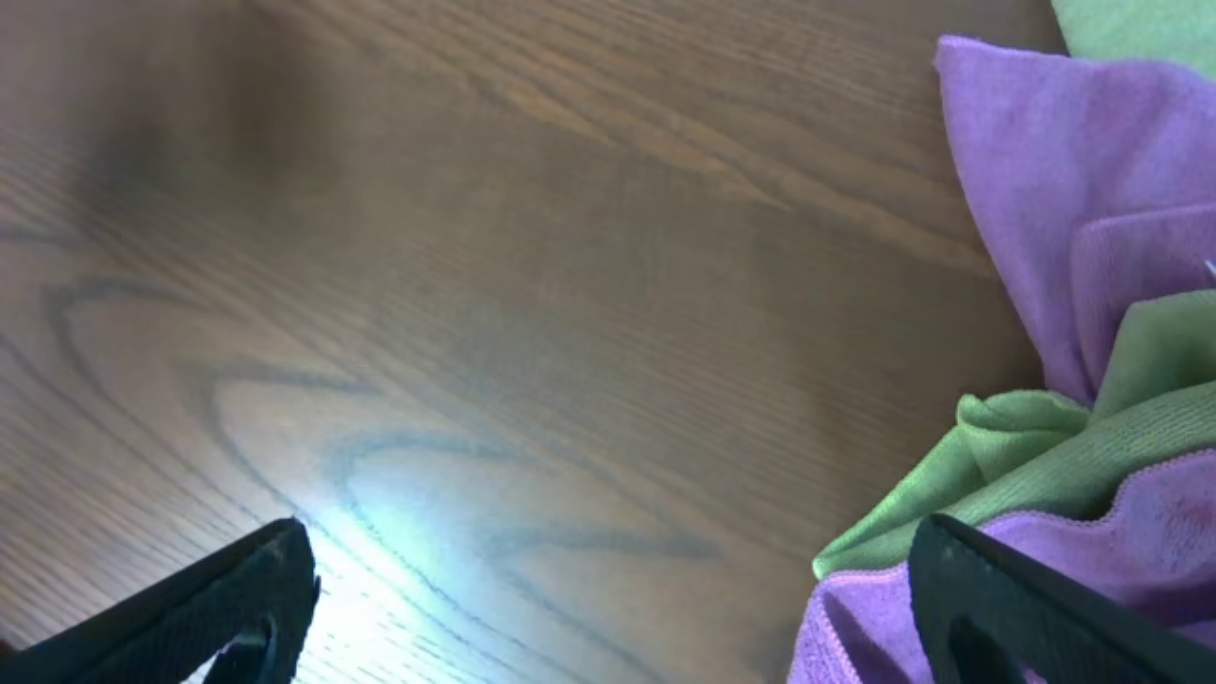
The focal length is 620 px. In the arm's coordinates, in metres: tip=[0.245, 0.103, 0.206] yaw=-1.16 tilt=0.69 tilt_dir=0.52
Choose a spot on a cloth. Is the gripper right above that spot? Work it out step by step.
Cloth: pixel (1137, 553)
Going straight down, the gripper lands at: (643, 523)
Offset right in the image ≈ 0.181 m
Offset up in the image ≈ -0.007 m
Image right, in the arm's axes = (cos(yaw), sin(yaw)) = (cos(-1.16), sin(-1.16)) = (0.399, -0.917)
Image up, in the arm's axes = (-sin(yaw), cos(yaw)) = (0.917, 0.399)
Move = offset right × image right + offset up × image up = 0.181 × (0.399, -0.917) + (-0.007) × (0.917, 0.399) = (0.066, -0.169) m
New position = tip + move = (0.245, 0.103) + (0.066, -0.169) = (0.311, -0.066) m
Length of the move = √(0.066² + (-0.169)²) = 0.181 m
Lined up (within 0.02 m)? 0.181 ≥ 0.02, so no
